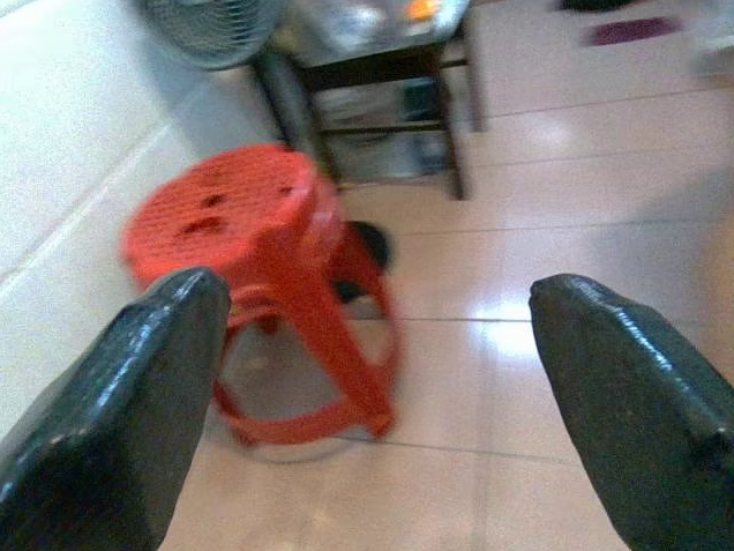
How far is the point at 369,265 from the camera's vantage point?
0.893 m

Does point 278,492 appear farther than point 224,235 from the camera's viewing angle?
Yes

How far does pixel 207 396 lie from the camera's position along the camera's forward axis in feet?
0.292

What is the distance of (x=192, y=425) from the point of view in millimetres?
81

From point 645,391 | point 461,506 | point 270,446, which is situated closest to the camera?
point 645,391

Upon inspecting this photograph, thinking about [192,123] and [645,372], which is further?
[192,123]

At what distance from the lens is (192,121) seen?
0.925 meters

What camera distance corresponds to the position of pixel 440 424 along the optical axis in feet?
2.755

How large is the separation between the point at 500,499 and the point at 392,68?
0.858 metres

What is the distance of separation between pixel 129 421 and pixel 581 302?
7.2 centimetres

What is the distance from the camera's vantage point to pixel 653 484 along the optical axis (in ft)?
0.215

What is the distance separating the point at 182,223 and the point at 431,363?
52.8 centimetres

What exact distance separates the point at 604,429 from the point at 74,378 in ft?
0.261

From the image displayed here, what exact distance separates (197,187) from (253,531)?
590mm

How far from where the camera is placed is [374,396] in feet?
2.655

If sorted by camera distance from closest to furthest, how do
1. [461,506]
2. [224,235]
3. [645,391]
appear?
[645,391], [224,235], [461,506]

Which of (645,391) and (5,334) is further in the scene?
(5,334)

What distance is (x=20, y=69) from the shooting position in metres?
0.638

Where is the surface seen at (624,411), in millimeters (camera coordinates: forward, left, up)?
(70, -39, -20)

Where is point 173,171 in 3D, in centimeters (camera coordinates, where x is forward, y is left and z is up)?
(88.5, 36.7, 19.8)

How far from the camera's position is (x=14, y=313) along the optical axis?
2.073 ft

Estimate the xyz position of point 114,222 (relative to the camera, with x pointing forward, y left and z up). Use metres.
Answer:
(0.773, 0.419, 0.088)

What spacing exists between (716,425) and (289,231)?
1.882ft
